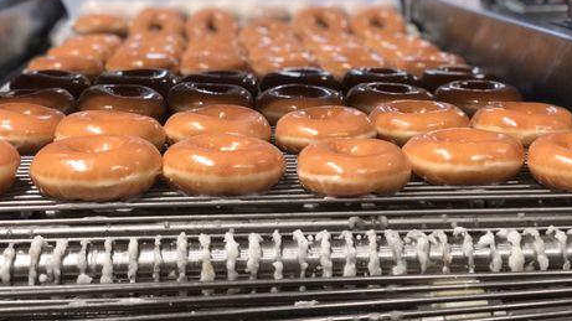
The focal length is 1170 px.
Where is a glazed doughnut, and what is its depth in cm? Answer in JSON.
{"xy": [96, 167], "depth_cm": 90.6}
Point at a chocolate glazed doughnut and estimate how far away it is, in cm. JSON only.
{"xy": [123, 99], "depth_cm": 110.8}
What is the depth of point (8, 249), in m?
0.84
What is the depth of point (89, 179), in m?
0.90
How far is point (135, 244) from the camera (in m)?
0.84
